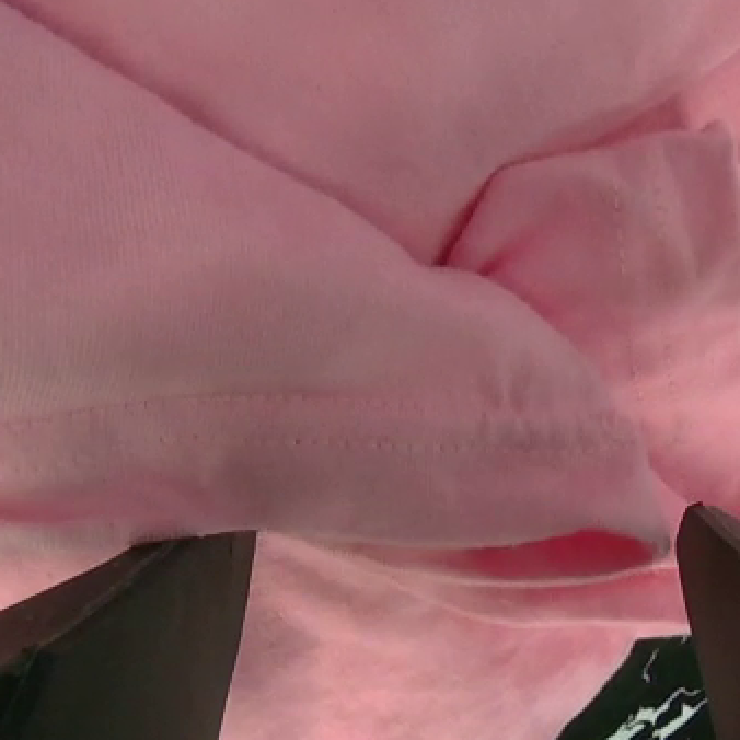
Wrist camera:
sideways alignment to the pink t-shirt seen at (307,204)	Left 2 cm.
